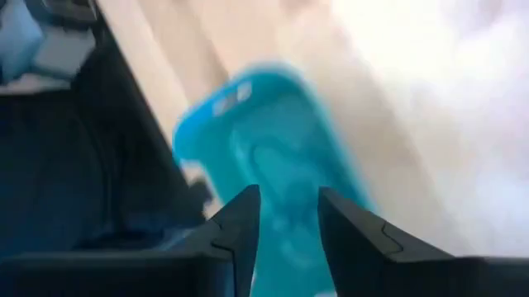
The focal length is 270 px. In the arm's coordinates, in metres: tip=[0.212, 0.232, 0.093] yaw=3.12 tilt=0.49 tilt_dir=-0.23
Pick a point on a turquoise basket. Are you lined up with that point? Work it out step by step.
Turquoise basket: at (258, 136)
Spot straight below the gripper: (342, 146)
Gap right in the image: about -0.066 m
Gap up in the image: about 0.002 m
Image right, in the arm's axes = (cos(yaw), sin(yaw)) = (cos(3.12), sin(3.12)) = (-1.000, 0.022)
Image up, in the arm's axes = (-sin(yaw), cos(yaw)) = (-0.022, -1.000)
Move = gap right * image right + gap up * image up = -0.066 * (-1.000, 0.022) + 0.002 * (-0.022, -1.000) = (0.066, -0.003) m
Target = tip + move = (0.212, 0.232) + (0.066, -0.003) = (0.278, 0.229) m
Length of the move = sqrt(0.066^2 + (-0.003)^2) = 0.066 m
Lined up (within 0.02 m)? 0.066 >= 0.02, so no
